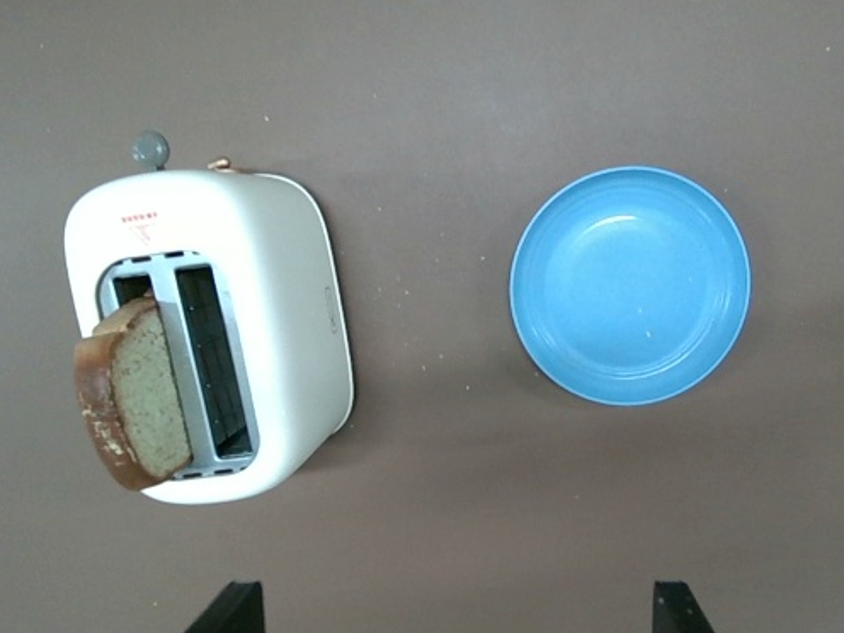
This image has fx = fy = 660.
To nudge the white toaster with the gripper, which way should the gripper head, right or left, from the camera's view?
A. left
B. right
A
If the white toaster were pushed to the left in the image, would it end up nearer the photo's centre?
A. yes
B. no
B
